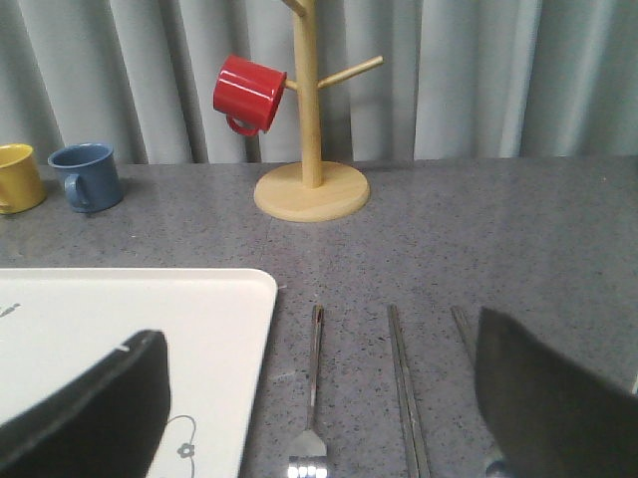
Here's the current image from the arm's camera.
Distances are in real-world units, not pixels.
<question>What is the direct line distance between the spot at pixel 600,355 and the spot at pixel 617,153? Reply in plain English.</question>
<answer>Just about 427 mm.</answer>
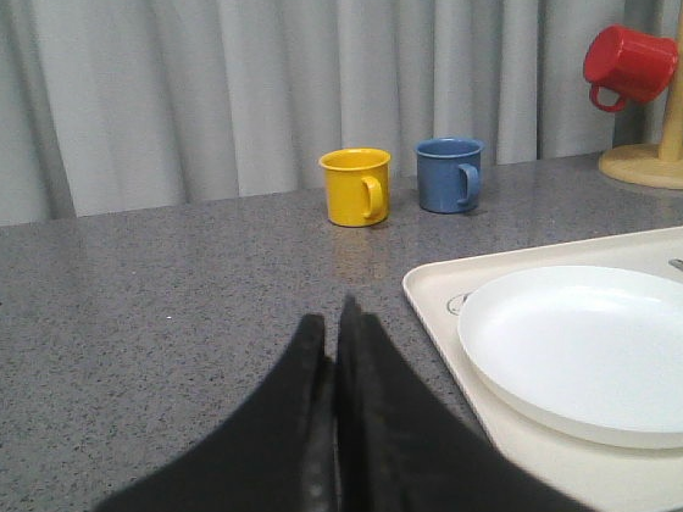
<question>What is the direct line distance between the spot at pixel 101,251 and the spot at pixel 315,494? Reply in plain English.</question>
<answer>Just about 627 mm.</answer>
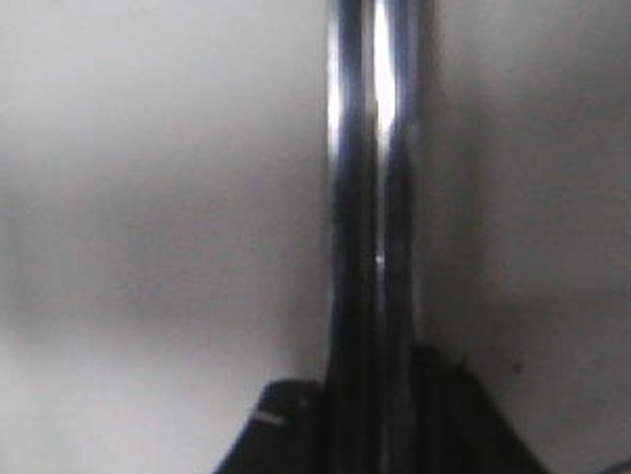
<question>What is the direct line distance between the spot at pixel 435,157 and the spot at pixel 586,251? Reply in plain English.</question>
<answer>Just about 20 mm.</answer>
